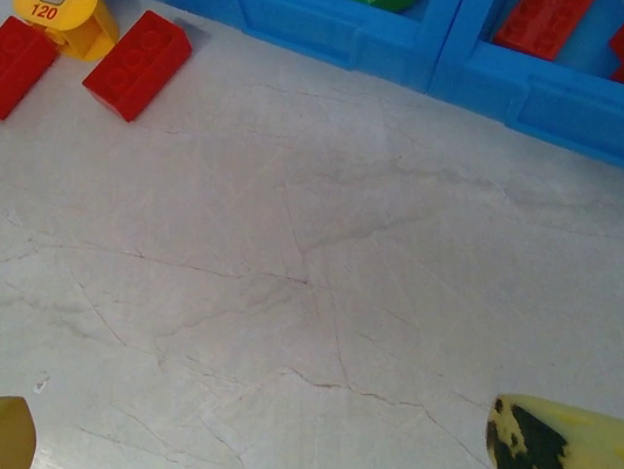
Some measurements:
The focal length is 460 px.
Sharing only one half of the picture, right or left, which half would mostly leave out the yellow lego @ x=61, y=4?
right
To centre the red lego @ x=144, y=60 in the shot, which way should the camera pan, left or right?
left
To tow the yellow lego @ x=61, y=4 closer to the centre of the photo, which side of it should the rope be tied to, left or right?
right
